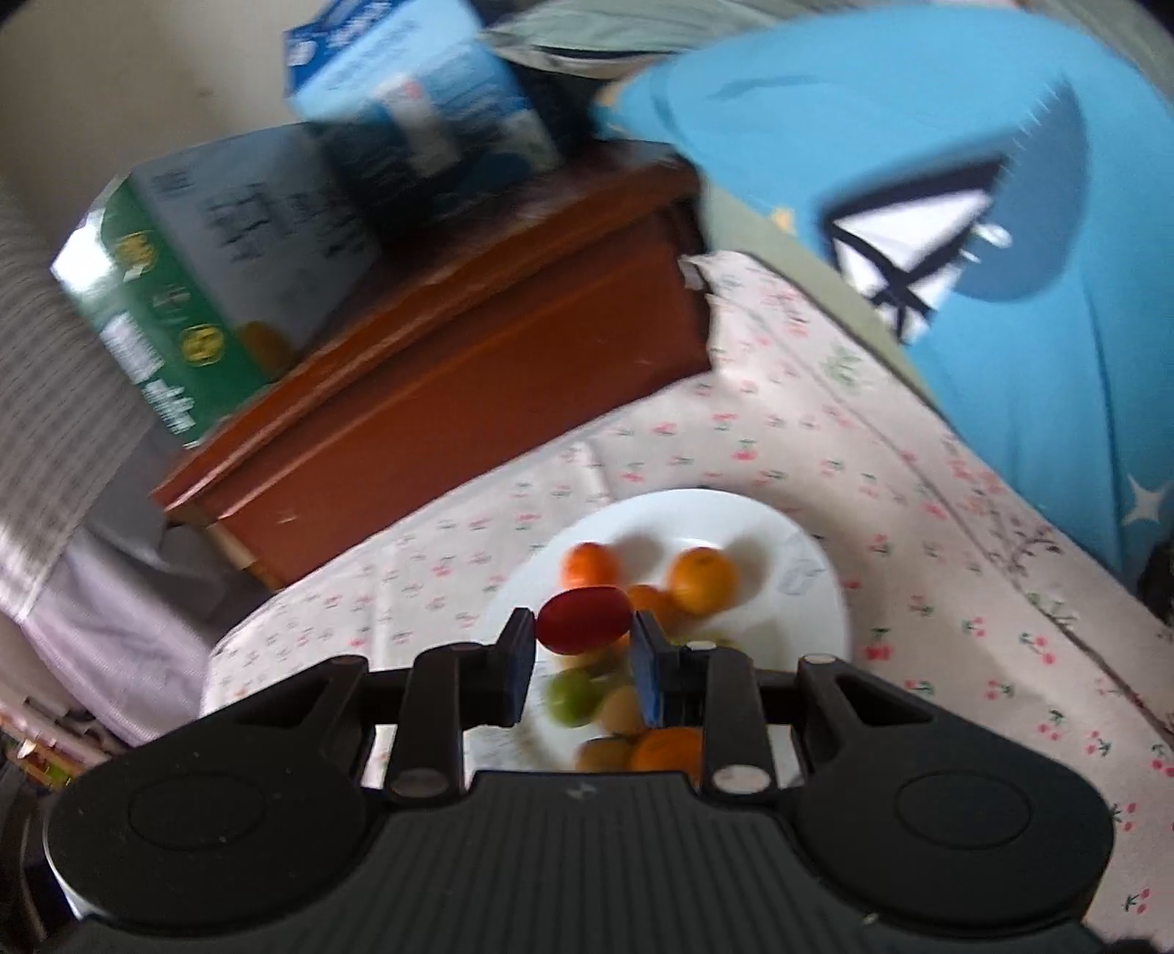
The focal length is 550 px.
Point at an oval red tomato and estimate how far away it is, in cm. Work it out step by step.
Position in the image: (584, 621)
Opposite edges: (580, 588), (588, 653)
Apparent size = √((588 - 580)² + (653 - 588)²) = 65 px
Physical size ≈ 1.8 cm
Distance = focal length × physical size / apparent size = 550 × 1.8 / 65 = 15.2 cm
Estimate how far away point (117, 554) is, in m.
0.47
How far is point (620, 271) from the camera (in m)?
0.34
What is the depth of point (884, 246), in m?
0.15
